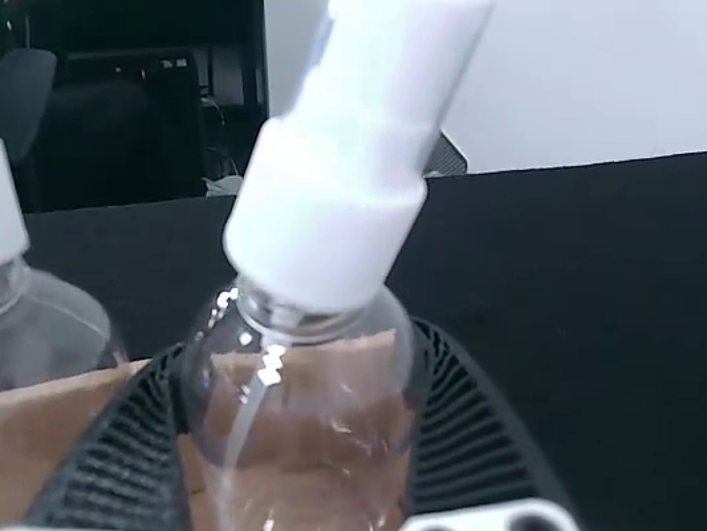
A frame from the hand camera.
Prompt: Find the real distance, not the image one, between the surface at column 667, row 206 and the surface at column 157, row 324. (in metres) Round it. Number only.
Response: 0.26

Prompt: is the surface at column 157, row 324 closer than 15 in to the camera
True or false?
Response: true

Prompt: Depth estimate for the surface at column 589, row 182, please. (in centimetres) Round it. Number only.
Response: 33

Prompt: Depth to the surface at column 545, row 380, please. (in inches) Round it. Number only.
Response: 9

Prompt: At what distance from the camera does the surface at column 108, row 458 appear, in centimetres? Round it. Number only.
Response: 9

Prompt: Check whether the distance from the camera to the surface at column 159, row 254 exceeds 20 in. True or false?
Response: false

